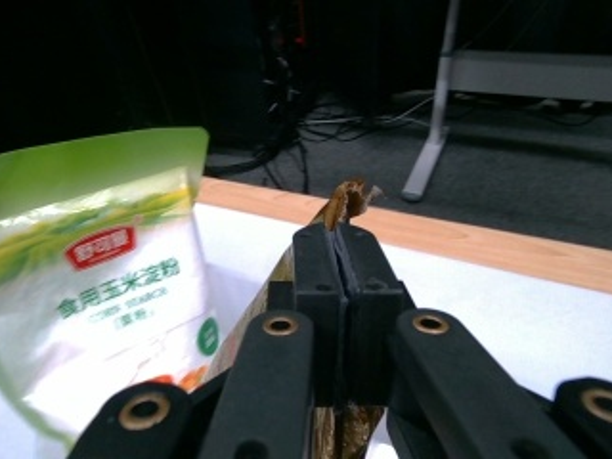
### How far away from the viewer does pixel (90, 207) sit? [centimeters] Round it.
Estimated at 23 cm.

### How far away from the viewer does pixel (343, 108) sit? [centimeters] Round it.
Estimated at 197 cm.

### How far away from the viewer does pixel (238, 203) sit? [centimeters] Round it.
Estimated at 51 cm.

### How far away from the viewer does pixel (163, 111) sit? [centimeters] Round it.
Estimated at 147 cm.

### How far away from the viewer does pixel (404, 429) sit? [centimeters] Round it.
Estimated at 7 cm.

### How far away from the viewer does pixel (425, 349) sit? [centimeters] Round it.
Estimated at 7 cm.

